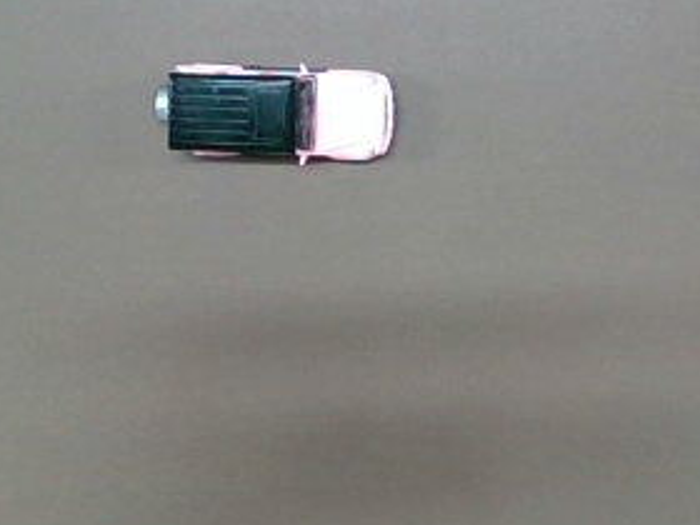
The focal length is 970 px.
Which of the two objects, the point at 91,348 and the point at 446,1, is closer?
the point at 446,1

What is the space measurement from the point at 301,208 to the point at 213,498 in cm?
19.2

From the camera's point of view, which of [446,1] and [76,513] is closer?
[446,1]

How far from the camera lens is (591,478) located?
0.60m

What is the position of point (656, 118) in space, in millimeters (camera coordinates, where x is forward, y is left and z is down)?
(557, -181, -85)

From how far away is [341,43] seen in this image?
1.854 ft

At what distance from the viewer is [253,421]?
24.13 inches

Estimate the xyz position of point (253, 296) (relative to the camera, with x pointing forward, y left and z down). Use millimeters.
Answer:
(599, 57, 20)

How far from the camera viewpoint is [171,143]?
1.770 feet

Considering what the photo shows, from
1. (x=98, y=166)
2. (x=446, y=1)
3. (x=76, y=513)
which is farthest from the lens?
(x=76, y=513)

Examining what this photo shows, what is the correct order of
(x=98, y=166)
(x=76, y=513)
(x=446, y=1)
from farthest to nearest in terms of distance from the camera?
(x=76, y=513) → (x=98, y=166) → (x=446, y=1)

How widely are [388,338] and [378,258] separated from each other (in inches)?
1.96

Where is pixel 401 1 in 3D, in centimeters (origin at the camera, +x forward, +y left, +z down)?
(55.7, -3.0, -15.2)

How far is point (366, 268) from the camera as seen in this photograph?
58.9 cm

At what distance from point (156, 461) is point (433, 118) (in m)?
0.27

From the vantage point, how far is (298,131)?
53.4 cm

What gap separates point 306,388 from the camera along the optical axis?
1.989ft

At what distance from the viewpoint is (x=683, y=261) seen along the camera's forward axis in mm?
571

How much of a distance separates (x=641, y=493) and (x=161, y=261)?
0.33m

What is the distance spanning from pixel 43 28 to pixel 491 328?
320mm

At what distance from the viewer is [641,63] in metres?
0.55

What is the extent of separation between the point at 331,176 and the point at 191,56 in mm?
108

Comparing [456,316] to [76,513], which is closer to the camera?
[456,316]
